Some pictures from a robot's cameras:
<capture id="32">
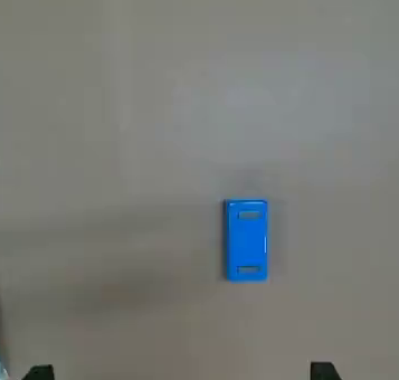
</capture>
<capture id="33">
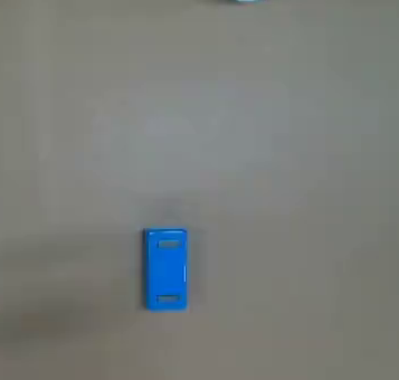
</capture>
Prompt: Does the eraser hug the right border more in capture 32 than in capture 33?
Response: yes

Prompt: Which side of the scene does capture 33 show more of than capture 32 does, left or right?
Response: right

